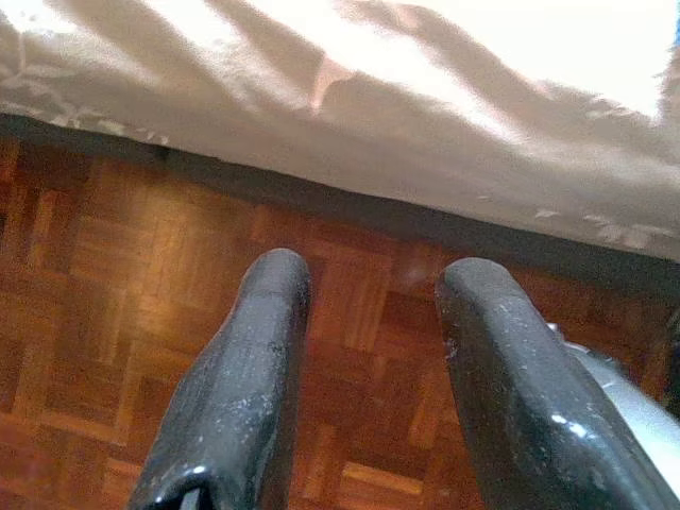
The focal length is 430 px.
Question: Along the viewing direction, how far away is the wooden parquet floor at pixel x=96, y=288 in metres? Use a full sentence. If something is missing from the image, reply "missing".
Answer: The camera sees the wooden parquet floor at pixel x=96, y=288 at a depth of 0.797 metres.

Question: How long would a straight line from the point at x=117, y=277 to the point at x=88, y=381 be in metres? Use a full sentence.
Answer: The distance from the point at x=117, y=277 to the point at x=88, y=381 is 0.208 metres.

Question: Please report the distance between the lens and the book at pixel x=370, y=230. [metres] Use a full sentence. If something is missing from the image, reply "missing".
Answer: missing

Question: Is the point at x=109, y=424 further away from the camera than the point at x=610, y=107? (Y/N)
Answer: Y

